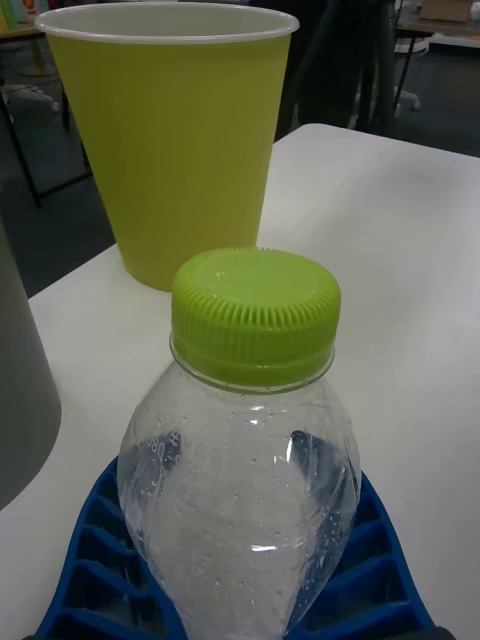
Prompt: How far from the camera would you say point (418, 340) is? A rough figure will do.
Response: I'd say 38 centimeters.

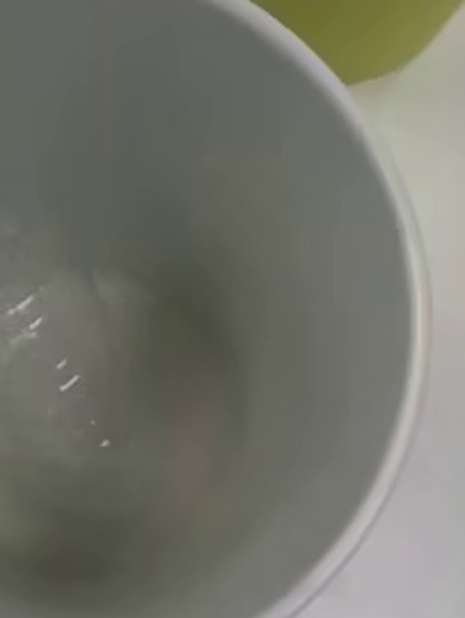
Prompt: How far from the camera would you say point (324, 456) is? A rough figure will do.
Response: I'd say 29 centimeters.

